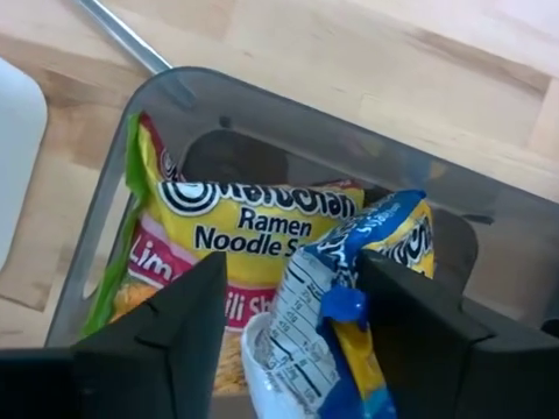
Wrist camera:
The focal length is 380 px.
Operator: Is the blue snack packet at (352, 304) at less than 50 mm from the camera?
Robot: no
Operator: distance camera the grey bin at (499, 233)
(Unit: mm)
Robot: 219 mm
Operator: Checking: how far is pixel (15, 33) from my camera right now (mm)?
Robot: 199 mm
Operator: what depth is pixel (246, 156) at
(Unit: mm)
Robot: 210 mm
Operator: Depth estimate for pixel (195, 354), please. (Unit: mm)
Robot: 72 mm
